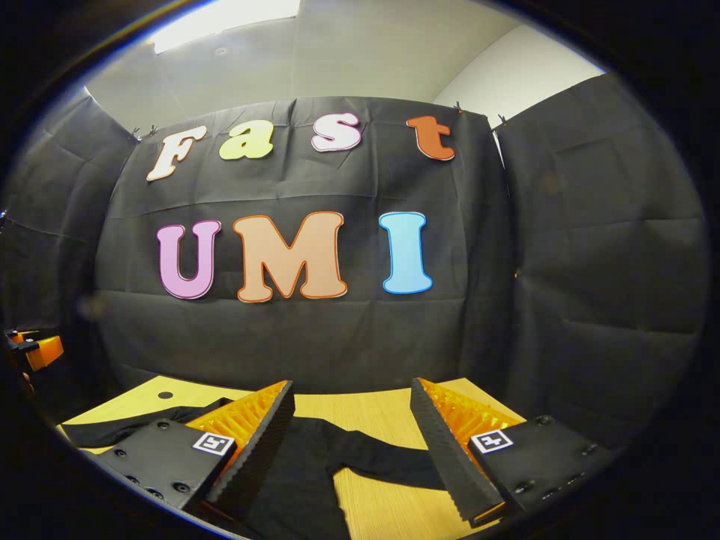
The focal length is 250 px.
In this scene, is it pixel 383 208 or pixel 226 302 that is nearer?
pixel 226 302

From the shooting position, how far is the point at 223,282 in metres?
0.702

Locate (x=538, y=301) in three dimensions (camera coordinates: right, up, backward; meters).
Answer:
(0.714, -0.117, -0.790)

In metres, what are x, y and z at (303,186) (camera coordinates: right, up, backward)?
(-0.187, 0.328, -0.786)

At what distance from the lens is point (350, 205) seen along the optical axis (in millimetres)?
796

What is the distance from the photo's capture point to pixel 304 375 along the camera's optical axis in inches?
27.24

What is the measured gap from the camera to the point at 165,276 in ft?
2.230

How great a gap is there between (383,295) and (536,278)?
64.1 cm

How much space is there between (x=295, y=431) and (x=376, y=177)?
0.892m

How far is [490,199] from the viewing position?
35.12 inches

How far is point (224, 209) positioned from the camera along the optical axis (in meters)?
0.738

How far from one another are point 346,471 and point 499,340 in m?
0.785

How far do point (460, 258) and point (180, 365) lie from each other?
1079 mm

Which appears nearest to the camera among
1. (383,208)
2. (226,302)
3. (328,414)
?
(328,414)

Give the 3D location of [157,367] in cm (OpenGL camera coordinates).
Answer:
(-74.4, -38.6, -60.5)

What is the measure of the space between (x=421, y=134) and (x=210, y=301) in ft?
3.590

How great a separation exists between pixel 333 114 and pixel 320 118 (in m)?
0.064

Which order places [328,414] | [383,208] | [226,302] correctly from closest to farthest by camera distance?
[328,414], [226,302], [383,208]

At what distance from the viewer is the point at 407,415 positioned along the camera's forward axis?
512mm

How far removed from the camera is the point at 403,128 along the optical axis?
2.908ft

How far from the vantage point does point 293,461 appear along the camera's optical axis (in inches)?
11.49

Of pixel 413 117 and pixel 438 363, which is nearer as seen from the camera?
pixel 438 363
